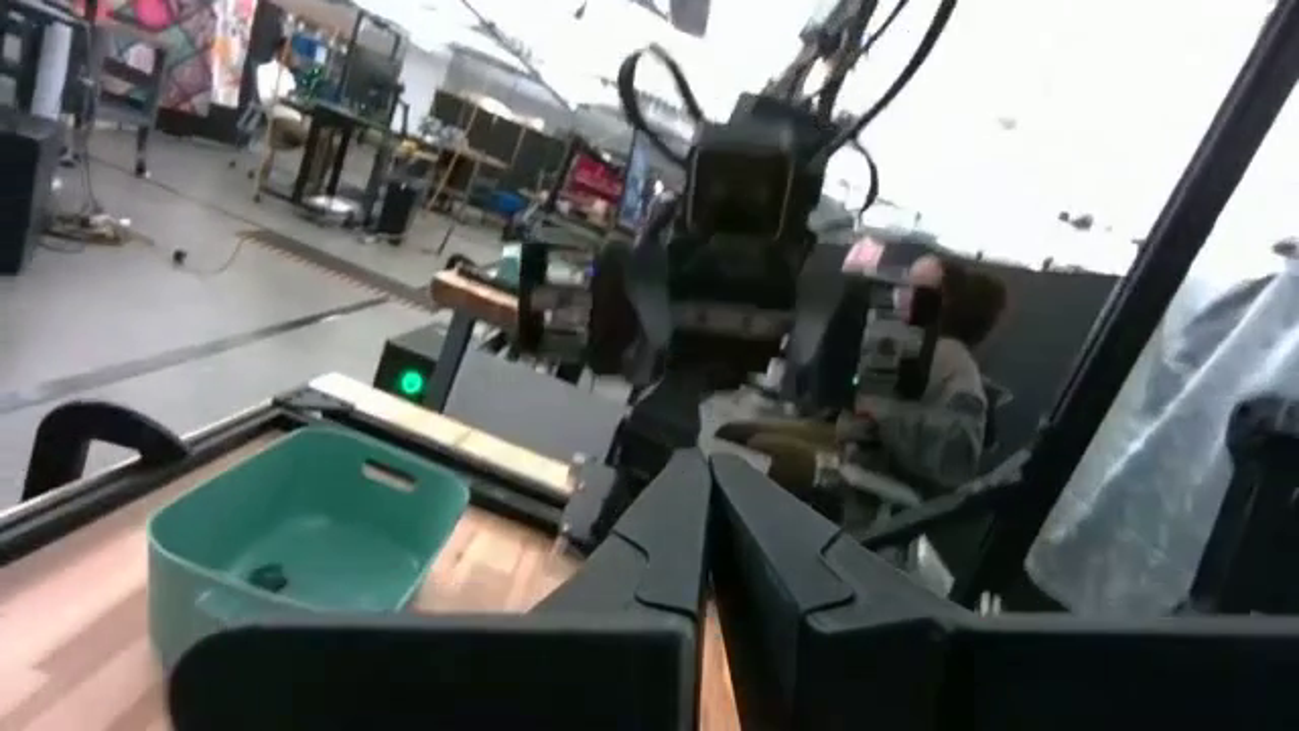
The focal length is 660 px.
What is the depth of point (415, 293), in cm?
468.3
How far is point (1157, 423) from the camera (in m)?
2.310
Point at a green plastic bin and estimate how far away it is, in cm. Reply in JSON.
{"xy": [313, 530], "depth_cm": 52.1}
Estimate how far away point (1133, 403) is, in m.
2.474
